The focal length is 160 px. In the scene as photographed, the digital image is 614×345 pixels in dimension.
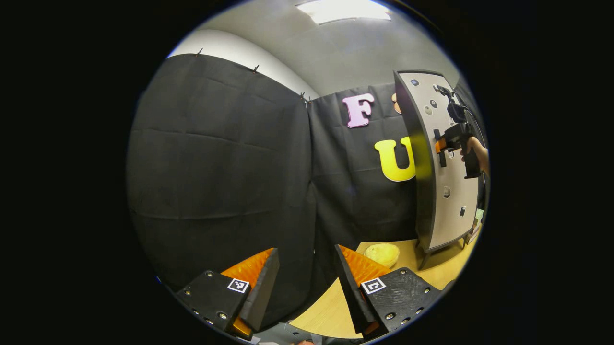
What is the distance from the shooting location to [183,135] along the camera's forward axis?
0.59 meters

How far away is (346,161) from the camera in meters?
1.18

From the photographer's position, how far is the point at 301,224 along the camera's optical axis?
113.5 cm

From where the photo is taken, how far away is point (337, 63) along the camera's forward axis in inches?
83.53

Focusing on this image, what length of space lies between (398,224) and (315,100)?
5.257ft

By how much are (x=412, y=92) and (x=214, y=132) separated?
1076mm

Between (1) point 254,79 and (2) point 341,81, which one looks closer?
(1) point 254,79

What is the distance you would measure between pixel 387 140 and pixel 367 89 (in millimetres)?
663

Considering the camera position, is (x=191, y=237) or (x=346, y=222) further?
(x=346, y=222)

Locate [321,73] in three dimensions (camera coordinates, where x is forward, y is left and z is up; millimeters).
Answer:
(2511, -322, 2402)

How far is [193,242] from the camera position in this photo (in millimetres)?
536

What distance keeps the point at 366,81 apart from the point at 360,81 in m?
0.14

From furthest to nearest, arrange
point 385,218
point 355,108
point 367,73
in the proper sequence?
point 367,73
point 355,108
point 385,218

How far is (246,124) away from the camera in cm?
96.1

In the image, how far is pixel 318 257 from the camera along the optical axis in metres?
1.20

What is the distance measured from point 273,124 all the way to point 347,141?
630 millimetres

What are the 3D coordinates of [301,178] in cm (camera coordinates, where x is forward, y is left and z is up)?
(127.3, 3.2, -4.2)

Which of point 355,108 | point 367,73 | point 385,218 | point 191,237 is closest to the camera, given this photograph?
point 191,237

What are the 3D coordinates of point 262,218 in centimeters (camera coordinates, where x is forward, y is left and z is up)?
(90.6, 27.8, -32.4)

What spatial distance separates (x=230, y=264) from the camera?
0.65 metres

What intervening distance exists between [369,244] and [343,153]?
840mm

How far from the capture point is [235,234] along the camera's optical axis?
744 mm
